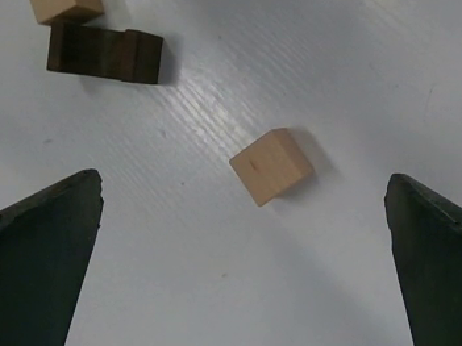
If a waterline drawn on the image rose steadily from its bottom edge, which of the dark brown wooden arch near 102,53 or the lone tan wooden cube near 273,166 would it reach first?
The lone tan wooden cube.

For a vector drawn from the lone tan wooden cube near 273,166 to the dark brown wooden arch near 102,53 in image coordinates, does its horizontal component point left or right?
Left.

In a horizontally flipped copy of this photo, is the lone tan wooden cube near 273,166 to the right or left of the dark brown wooden arch near 102,53?
Left.

